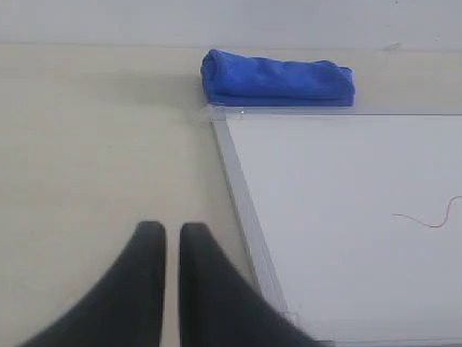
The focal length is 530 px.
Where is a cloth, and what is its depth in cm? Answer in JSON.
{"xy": [279, 80], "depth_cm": 56.0}
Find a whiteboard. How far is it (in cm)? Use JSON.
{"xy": [354, 216], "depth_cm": 42.6}
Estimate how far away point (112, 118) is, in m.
0.537
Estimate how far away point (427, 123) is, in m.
0.553
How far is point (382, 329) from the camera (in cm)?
33.5
